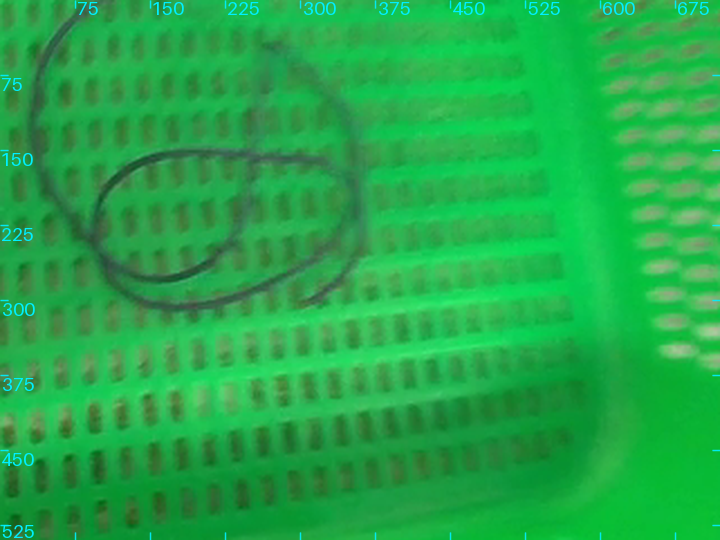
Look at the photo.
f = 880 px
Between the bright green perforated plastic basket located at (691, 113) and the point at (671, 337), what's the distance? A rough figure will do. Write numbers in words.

two inches

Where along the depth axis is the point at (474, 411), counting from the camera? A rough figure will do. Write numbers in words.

nine inches

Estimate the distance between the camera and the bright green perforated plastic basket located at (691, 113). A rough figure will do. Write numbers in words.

nine inches

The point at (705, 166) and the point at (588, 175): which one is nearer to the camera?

the point at (705, 166)

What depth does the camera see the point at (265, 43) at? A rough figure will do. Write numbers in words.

nine inches

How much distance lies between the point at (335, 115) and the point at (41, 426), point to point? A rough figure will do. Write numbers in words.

four inches

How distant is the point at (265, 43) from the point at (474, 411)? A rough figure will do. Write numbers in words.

four inches

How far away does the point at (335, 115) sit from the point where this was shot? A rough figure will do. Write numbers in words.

nine inches

